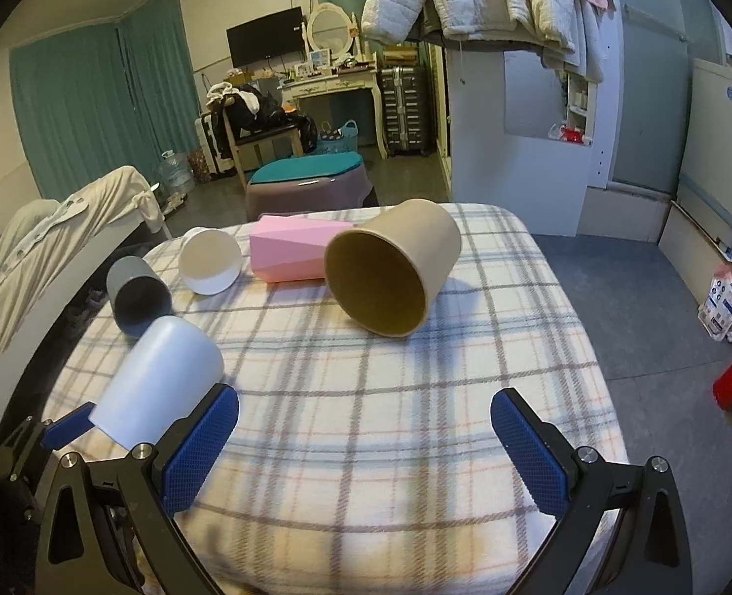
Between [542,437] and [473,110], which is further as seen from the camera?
[473,110]

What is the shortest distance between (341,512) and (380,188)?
175.7cm

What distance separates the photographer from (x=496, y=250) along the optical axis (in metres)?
0.296

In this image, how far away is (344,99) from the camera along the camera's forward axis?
80.50 inches

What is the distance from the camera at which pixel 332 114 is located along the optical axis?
2.156 m

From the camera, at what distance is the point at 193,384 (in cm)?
17.4

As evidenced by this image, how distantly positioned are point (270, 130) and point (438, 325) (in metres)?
1.767

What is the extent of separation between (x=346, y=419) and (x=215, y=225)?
182.8 centimetres

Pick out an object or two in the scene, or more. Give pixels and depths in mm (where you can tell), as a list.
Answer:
- teal cushion (309, 167): 727 mm
- brown cup (391, 270): 270 mm
- bed (46, 245)

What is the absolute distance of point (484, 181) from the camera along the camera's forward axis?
106.7 cm

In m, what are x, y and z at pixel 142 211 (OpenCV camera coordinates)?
(-1.258, -0.484, 1.323)

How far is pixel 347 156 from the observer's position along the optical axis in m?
0.749

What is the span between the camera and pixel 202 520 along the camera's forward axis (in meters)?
0.134

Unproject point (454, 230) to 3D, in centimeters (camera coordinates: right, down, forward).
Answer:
(7.0, -5.3, 23.1)

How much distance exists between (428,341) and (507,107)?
1079mm

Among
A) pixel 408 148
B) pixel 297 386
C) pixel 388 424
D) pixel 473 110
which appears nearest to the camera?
pixel 388 424

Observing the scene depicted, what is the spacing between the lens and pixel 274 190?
688 mm

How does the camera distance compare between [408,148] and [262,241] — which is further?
[408,148]
